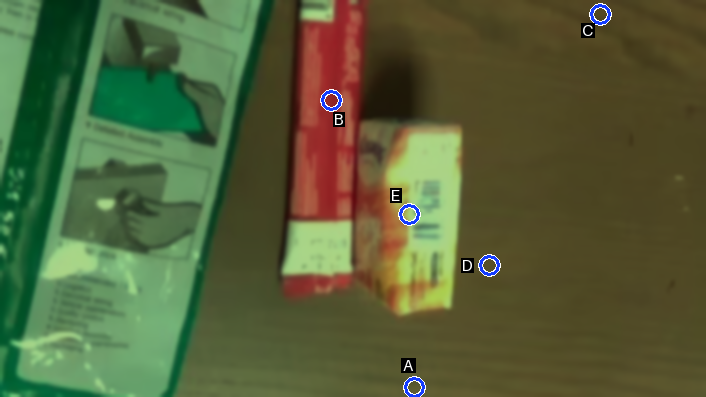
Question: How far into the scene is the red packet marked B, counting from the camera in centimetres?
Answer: 30.7

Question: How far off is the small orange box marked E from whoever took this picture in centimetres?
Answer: 27.9

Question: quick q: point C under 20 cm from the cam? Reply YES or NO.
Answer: NO

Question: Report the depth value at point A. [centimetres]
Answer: 35.0

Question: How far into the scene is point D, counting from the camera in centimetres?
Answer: 35.2

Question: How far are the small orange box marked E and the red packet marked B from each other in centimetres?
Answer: 6.2

